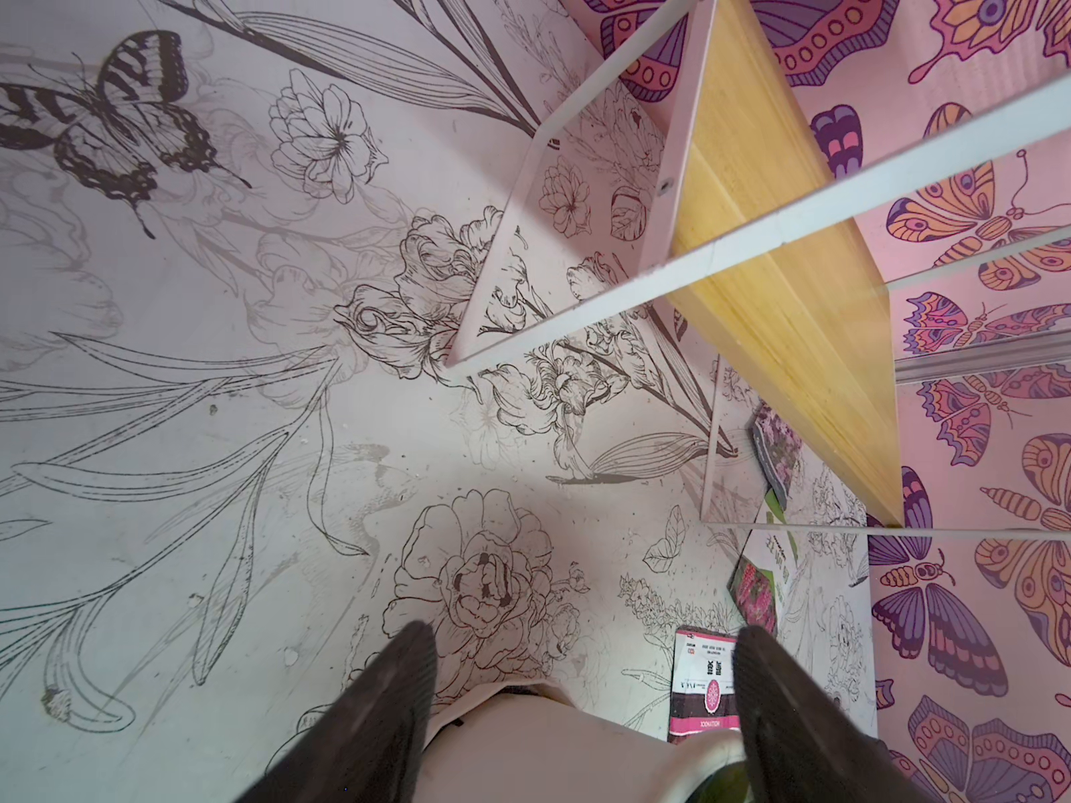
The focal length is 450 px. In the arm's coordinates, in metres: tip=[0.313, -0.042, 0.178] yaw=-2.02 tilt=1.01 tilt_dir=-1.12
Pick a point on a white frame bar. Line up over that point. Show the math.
White frame bar: pixel (1023, 126)
Where the gripper would land: (337, 579)
Offset right in the picture: about 0.046 m
Offset up in the picture: about 0.099 m
Picture right, in the arm's axes = (cos(yaw), sin(yaw)) = (cos(-2.02), sin(-2.02)) = (-0.434, -0.901)
Picture up, in the arm's axes = (-sin(yaw), cos(yaw)) = (0.901, -0.434)
Move = offset right * picture right + offset up * picture up = 0.046 * (-0.434, -0.901) + 0.099 * (0.901, -0.434) = (0.069, -0.084) m
New position = tip + move = (0.313, -0.042) + (0.069, -0.084) = (0.382, -0.126) m
Distance to move = sqrt(0.069^2 + (-0.084)^2) = 0.109 m
Already lined up (within 0.02 m)? 0.109 >= 0.02, so no
